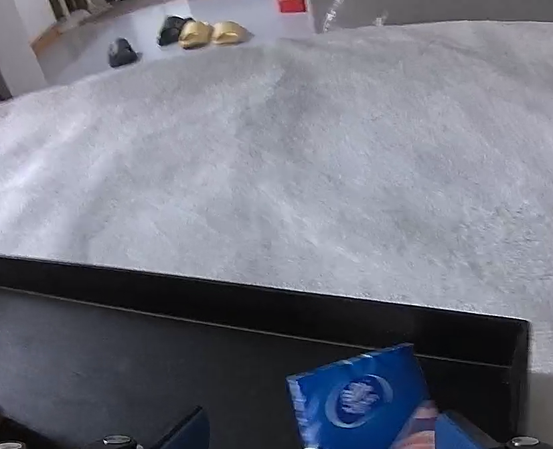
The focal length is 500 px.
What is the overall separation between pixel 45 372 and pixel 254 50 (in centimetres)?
38.7

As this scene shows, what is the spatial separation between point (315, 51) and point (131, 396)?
1.213 ft

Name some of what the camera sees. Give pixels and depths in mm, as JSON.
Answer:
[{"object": "black tray", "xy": [173, 336], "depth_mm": 231}, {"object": "blue packet", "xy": [361, 430], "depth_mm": 156}]

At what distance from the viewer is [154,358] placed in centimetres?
22.4

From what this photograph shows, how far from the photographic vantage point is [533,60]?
0.378 meters

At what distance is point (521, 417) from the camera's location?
13.6cm

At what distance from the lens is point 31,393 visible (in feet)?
0.741

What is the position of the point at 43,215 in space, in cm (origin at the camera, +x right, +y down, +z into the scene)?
(-18.7, -1.3, 36.9)

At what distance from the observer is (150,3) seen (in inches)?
100.39

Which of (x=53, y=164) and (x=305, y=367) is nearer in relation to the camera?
(x=305, y=367)

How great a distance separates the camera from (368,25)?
1.268m

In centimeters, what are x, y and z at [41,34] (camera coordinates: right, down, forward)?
(-133.1, -111.4, 247.2)

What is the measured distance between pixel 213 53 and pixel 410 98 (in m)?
0.254

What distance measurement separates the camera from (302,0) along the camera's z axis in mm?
1809

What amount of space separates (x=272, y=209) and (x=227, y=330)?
99 mm

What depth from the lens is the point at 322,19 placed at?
4.255 feet

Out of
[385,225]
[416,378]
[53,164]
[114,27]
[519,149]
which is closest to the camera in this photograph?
[416,378]

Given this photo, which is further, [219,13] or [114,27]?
[114,27]
